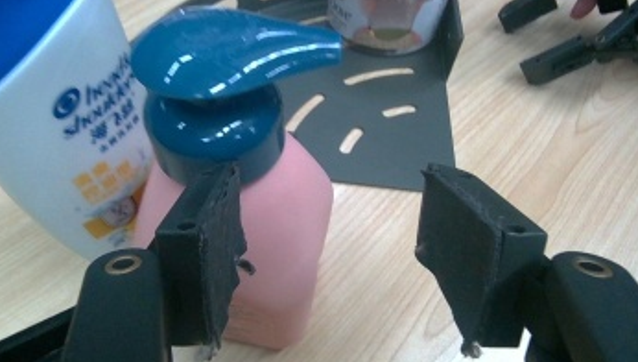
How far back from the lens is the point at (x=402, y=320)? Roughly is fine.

0.20 m

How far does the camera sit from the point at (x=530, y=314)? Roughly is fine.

0.07 m

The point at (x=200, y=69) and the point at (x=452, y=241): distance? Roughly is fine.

0.07 m

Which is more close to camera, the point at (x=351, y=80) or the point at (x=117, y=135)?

The point at (x=117, y=135)

